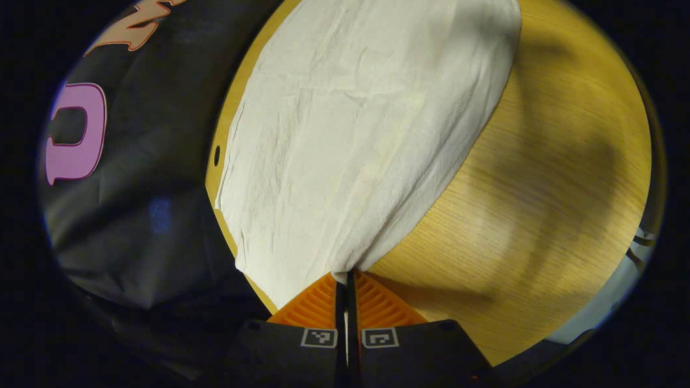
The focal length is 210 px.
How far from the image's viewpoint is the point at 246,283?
0.633 metres

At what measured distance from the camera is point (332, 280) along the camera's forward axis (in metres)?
0.123

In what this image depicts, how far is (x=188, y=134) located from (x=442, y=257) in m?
0.635

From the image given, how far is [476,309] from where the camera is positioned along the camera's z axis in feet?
0.278

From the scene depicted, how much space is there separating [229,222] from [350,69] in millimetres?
333

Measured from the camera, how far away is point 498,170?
0.267ft

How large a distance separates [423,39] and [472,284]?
0.169 metres

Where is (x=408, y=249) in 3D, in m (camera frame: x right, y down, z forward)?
(0.037, 0.038, 0.117)

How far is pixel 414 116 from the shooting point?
0.339 feet

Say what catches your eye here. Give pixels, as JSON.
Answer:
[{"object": "wooden desk", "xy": [554, 161]}]

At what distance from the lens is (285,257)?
0.656ft

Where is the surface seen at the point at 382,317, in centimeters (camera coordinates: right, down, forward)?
(1.7, 6.6, 8.1)

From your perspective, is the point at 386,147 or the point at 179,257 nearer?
the point at 386,147

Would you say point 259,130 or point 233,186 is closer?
point 259,130

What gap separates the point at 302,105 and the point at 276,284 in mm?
226

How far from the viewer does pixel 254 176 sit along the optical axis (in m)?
0.245

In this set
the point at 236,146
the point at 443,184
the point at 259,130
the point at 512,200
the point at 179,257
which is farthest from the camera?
the point at 179,257

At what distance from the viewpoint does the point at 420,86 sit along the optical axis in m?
0.100
